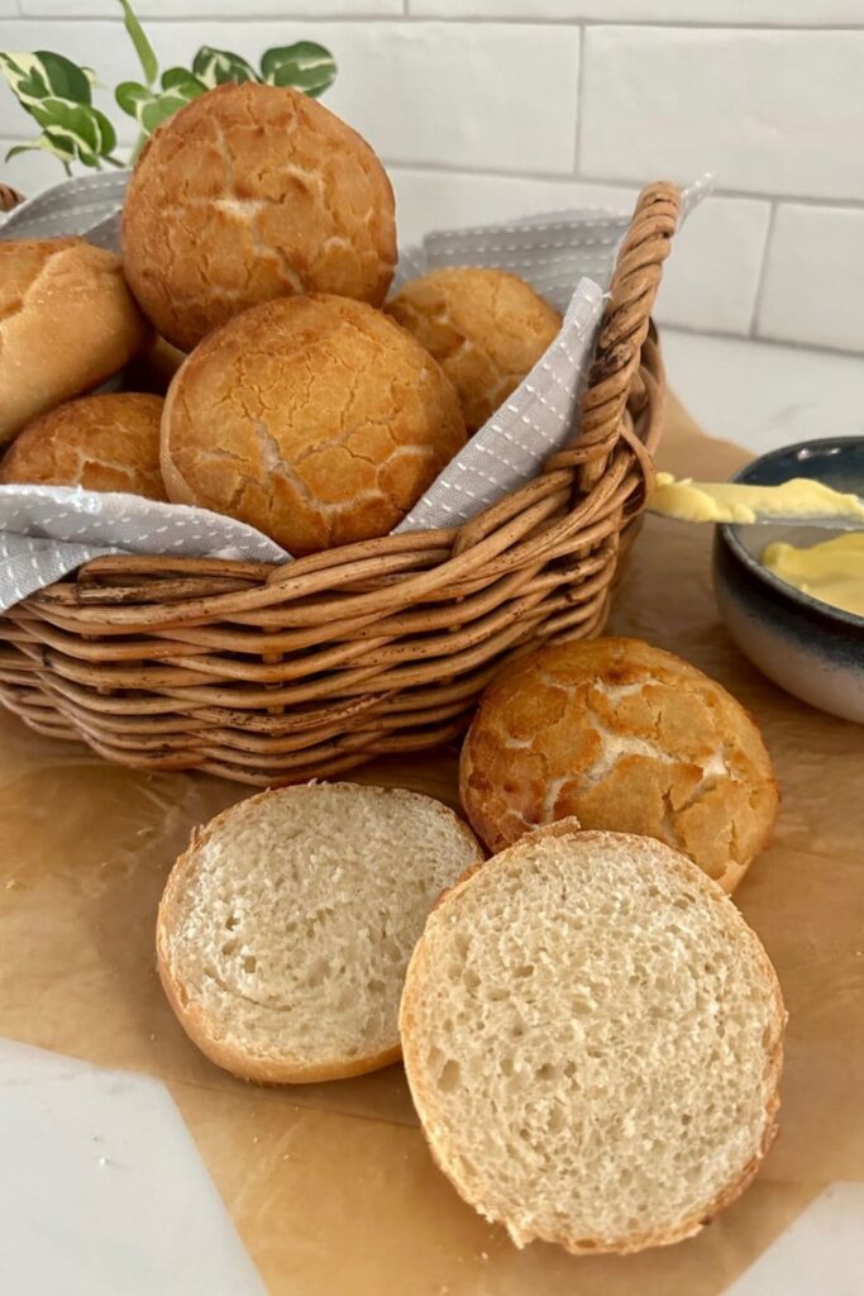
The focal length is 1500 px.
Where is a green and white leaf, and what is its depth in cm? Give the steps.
Position in the image: (76, 128)
Edges: (37, 104), (113, 151)
Size in the image = sqrt((113 - 37)^2 + (151 - 104)^2) = 89 px
Physical size ≈ 4.1 cm
Depth = focal length * physical size / size in the image = 1500 * 4.1 / 89 = 69.1 cm
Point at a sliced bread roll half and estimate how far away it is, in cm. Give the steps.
Position in the image: (595, 1042)
Edges: (548, 828), (638, 1248)
Size in the image = sqrt((638 - 548)^2 + (1248 - 828)^2) = 430 px
Physical size ≈ 10.8 cm
Depth = focal length * physical size / size in the image = 1500 * 10.8 / 430 = 37.7 cm
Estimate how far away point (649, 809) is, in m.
0.42
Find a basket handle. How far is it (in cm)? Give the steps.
Position in the image: (626, 325)
Edges: (585, 491), (662, 180)
Size in the image = sqrt((662 - 585)^2 + (491 - 180)^2) = 320 px
Physical size ≈ 9.3 cm
Depth = focal length * physical size / size in the image = 1500 * 9.3 / 320 = 43.6 cm
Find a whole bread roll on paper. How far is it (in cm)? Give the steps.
Position in the image: (621, 753)
Edges: (473, 719), (776, 790)
Size in the image = sqrt((776 - 473)^2 + (790 - 719)^2) = 311 px
Physical size ≈ 9.0 cm
Depth = focal length * physical size / size in the image = 1500 * 9.0 / 311 = 43.4 cm
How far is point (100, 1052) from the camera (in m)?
0.40
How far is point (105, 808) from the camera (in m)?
0.47
